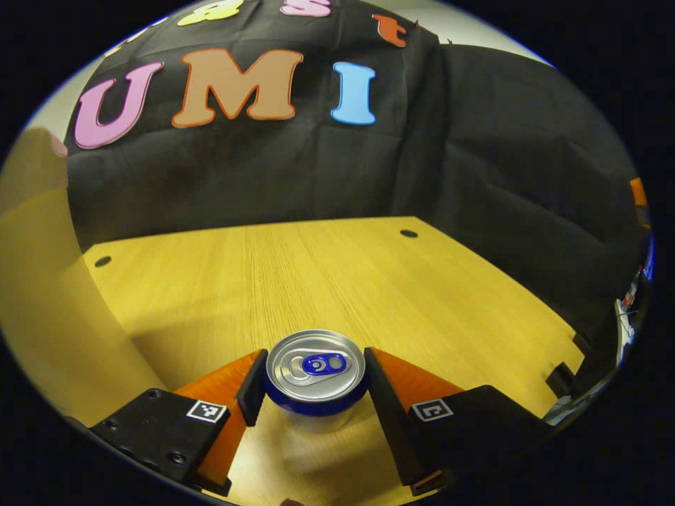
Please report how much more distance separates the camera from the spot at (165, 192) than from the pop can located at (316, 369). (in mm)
The difference in camera distance, the spot at (165, 192) minus the pop can located at (316, 369), is 319 mm.

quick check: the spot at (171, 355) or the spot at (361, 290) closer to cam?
Looking at the spot at (171, 355) and the spot at (361, 290), what sits nearer the lens is the spot at (171, 355).

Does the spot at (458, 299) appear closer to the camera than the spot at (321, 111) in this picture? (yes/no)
yes

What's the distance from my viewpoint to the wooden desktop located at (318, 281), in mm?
The wooden desktop located at (318, 281) lies at roughly 386 mm from the camera.

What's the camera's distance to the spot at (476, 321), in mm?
The spot at (476, 321) appears at a camera distance of 317 mm.

